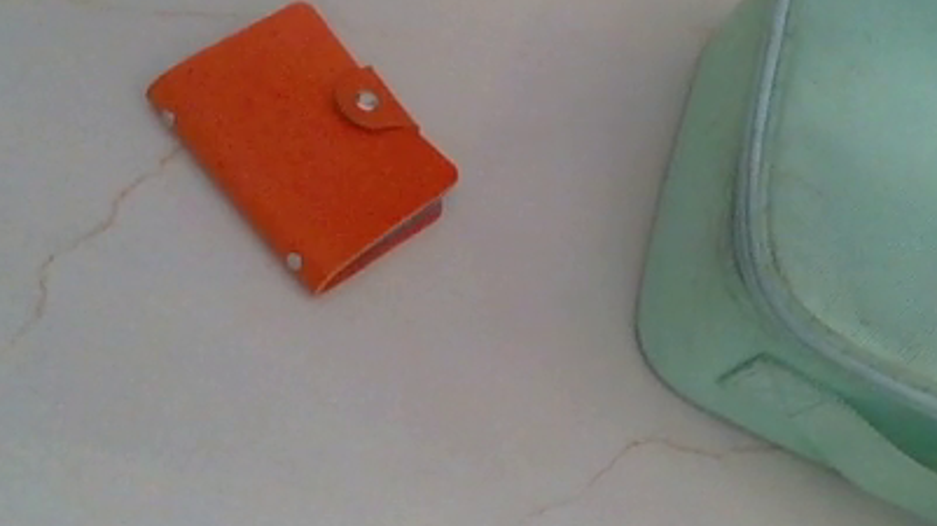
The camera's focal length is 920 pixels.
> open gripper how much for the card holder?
Around 10.4 centimeters
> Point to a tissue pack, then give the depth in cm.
No tissue pack in this image
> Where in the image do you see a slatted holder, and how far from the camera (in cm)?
Not visible
